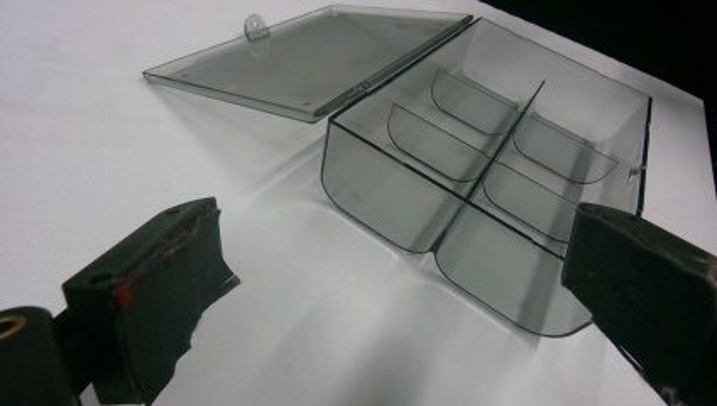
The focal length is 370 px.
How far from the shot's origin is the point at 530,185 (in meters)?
0.21

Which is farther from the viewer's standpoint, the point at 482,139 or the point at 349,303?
the point at 482,139

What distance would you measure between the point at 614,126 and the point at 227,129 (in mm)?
250

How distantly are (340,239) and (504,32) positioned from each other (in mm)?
193

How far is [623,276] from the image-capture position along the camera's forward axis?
74 mm

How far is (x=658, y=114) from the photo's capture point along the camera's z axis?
320mm

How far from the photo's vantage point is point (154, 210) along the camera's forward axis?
0.502ft

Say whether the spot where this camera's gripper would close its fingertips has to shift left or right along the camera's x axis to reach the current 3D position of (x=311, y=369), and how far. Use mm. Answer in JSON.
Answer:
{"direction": "left", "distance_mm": 26}

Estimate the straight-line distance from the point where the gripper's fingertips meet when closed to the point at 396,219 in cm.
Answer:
4.2

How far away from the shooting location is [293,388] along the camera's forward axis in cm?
12.0

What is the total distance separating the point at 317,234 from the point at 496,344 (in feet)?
0.28

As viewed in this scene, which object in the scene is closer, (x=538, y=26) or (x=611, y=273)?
(x=611, y=273)

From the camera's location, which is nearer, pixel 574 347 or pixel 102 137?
pixel 574 347

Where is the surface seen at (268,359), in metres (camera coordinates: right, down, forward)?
(-0.030, 0.053, 0.124)

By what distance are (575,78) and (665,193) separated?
9.6 centimetres

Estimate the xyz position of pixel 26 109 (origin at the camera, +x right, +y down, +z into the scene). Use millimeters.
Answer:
(-160, -45, 175)

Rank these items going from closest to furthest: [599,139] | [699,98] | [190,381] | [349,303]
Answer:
[190,381] < [349,303] < [599,139] < [699,98]

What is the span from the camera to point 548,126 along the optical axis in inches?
10.43

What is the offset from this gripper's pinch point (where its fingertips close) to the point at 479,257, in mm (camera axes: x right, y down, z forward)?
(36, 15, 28)

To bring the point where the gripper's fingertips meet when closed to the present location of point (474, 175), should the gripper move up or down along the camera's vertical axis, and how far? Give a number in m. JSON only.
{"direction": "up", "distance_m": 0.022}

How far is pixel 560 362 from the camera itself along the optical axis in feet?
0.47

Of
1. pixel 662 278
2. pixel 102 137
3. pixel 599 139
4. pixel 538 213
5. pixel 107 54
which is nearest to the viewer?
pixel 662 278

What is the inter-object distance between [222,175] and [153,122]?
2.02 inches

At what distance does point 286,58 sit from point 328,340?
7.69 inches

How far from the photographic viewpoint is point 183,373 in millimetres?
116

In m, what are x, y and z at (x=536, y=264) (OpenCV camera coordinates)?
(0.063, 0.022, 0.127)

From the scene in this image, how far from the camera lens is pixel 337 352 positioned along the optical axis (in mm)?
130
